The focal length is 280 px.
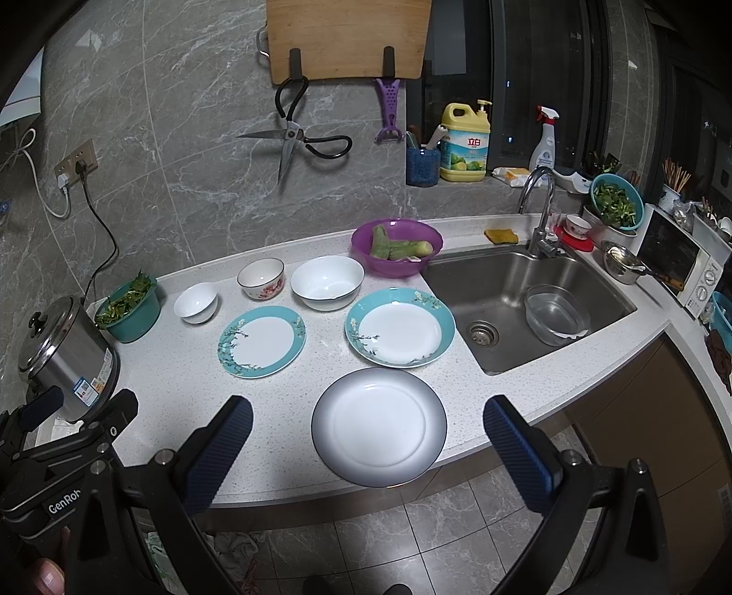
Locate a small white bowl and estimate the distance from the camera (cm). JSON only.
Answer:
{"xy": [196, 302], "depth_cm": 58.4}

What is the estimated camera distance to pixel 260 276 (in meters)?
0.626

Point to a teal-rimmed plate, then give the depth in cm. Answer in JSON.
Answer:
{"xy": [400, 327], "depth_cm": 52.8}

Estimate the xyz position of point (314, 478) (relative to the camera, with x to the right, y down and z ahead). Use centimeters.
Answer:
(-7.2, 22.3, 33.7)

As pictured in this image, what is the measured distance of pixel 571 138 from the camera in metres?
0.650

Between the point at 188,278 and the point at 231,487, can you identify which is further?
the point at 188,278

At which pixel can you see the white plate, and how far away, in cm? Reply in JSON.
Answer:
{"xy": [379, 426], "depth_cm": 39.2}

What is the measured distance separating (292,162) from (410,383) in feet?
1.657

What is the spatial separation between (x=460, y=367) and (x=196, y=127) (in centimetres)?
69.8

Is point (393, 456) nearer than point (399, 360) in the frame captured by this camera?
Yes

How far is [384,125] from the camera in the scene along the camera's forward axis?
0.522 metres

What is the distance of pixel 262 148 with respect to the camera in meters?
0.482

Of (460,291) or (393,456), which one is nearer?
(393,456)

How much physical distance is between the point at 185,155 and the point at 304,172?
0.900 ft

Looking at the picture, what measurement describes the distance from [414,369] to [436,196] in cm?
47.6

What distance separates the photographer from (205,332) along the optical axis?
530mm

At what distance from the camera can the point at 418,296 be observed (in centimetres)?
56.2

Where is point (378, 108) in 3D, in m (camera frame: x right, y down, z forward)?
(0.024, -0.457, 0.491)

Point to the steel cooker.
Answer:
(68, 357)

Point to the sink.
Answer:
(526, 293)

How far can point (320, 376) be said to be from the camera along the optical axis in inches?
18.15

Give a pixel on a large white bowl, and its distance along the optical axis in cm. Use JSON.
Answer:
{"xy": [327, 282], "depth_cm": 63.3}

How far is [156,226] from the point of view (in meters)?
0.501
